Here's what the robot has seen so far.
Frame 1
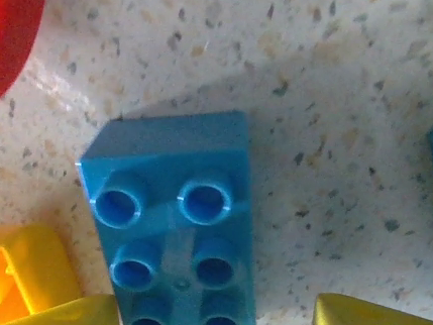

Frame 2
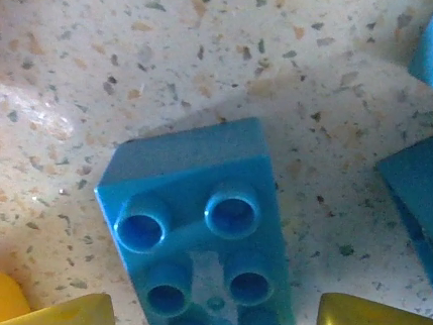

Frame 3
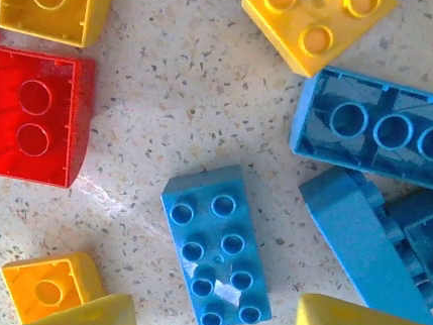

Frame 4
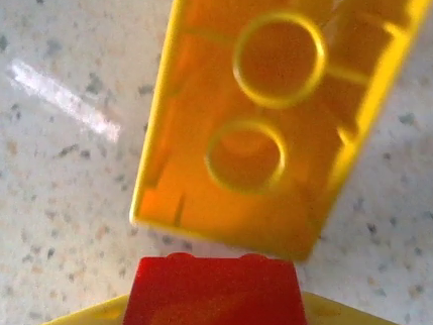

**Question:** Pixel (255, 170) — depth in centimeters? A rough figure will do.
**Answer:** 6

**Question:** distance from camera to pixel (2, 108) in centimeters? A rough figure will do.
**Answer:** 8

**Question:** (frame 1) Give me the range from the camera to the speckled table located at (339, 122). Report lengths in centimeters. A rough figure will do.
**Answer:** 9

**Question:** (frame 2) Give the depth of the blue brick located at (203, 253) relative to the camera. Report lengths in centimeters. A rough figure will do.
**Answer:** 8

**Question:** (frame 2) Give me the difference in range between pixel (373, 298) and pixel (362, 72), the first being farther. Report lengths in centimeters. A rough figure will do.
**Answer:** 3

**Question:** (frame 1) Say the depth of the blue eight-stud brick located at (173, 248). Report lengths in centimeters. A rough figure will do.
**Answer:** 8

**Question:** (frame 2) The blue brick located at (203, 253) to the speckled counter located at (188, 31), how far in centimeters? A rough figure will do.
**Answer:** 4

